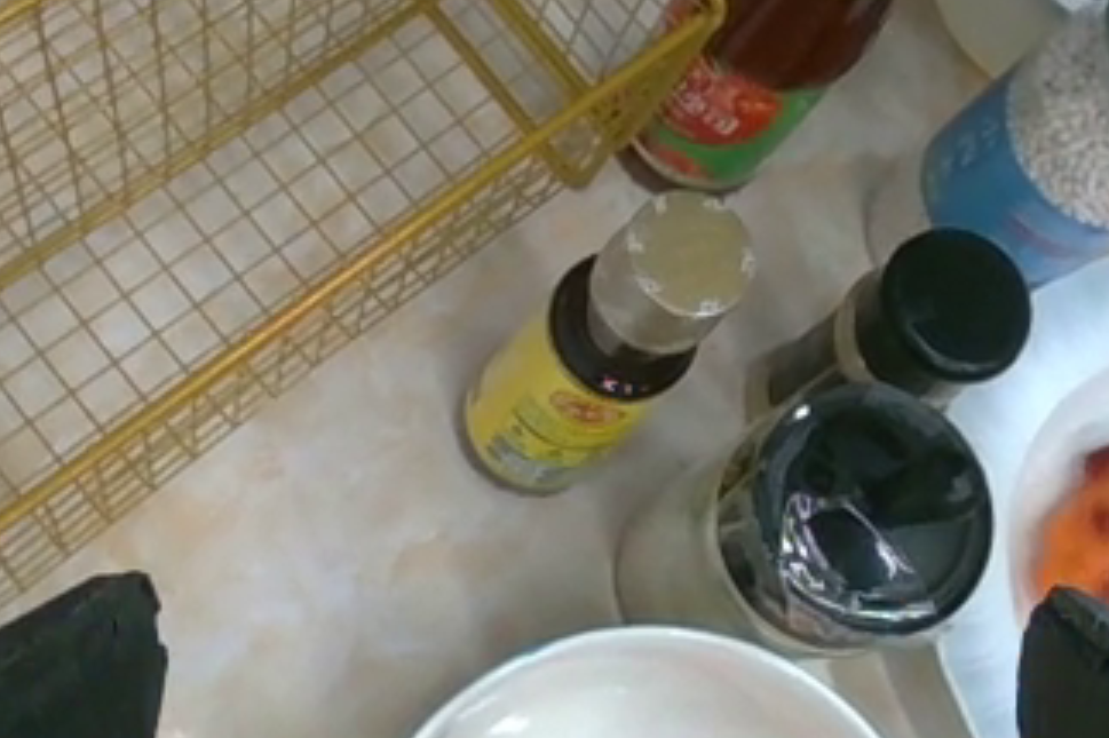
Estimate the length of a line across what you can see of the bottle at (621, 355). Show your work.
Physical size: about 3.4 cm
Edge pixels: (553, 293), (663, 392)
Size in pixels = sqrt((663 - 553)^2 + (392 - 293)^2) = 148 px
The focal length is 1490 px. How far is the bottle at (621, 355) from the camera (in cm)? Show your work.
Distance from the camera = focal length * physical size / size in pixels = 1490 * 3.4 / 148 = 34.2 cm
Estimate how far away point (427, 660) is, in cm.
42.4
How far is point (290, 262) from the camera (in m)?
0.44
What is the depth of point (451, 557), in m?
0.43
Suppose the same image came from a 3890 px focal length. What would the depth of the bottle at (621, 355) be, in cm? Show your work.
Distance from the camera = focal length * physical size / size in pixels = 3890 * 3.4 / 148 = 89.4 cm
